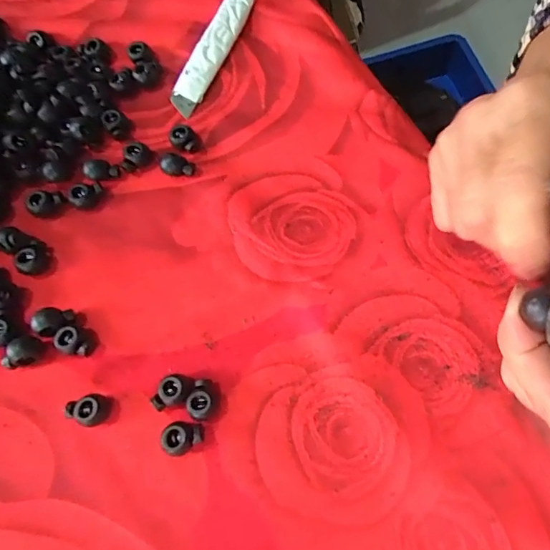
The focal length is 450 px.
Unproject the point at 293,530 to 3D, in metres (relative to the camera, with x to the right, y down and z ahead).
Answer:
(0.011, 0.117, 0.213)

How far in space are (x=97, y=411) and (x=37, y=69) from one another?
0.210 metres

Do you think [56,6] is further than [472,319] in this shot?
Yes

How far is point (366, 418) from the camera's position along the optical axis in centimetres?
22.1

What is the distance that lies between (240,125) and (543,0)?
0.721 feet

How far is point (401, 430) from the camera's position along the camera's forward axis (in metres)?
0.214

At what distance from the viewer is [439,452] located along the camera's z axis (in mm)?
208

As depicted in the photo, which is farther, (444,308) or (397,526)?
(444,308)

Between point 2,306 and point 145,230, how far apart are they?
80 mm

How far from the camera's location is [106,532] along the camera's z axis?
0.743ft

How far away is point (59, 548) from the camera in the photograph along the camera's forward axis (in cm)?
22.7

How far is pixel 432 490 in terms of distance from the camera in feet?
0.666

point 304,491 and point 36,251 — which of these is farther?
point 36,251

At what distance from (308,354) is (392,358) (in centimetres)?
4.4

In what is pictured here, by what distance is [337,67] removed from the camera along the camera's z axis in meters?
0.292

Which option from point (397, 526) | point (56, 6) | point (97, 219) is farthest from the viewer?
point (56, 6)

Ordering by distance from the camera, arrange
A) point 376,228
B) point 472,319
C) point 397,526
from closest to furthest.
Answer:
point 397,526 → point 472,319 → point 376,228

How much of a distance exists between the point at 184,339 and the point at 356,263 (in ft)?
0.335

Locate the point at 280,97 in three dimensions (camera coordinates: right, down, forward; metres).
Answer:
(0.006, -0.117, 0.296)

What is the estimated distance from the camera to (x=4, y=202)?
293 millimetres

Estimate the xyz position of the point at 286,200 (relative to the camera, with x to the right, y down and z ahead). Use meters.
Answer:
(0.009, -0.044, 0.266)

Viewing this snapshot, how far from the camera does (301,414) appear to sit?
23.1 centimetres

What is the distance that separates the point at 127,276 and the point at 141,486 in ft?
0.354
